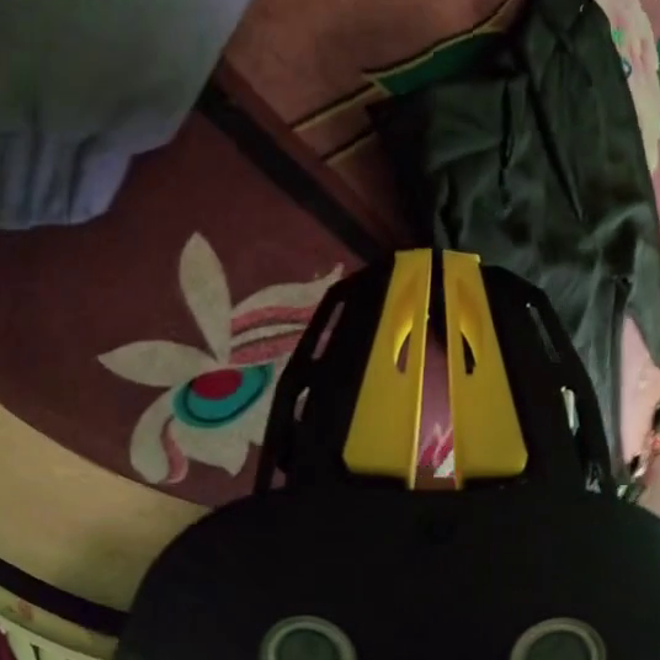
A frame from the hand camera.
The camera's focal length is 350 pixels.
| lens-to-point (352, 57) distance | 0.172 m |
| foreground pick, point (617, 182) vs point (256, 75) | point (256, 75) |
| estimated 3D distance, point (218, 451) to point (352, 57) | 0.260 m |
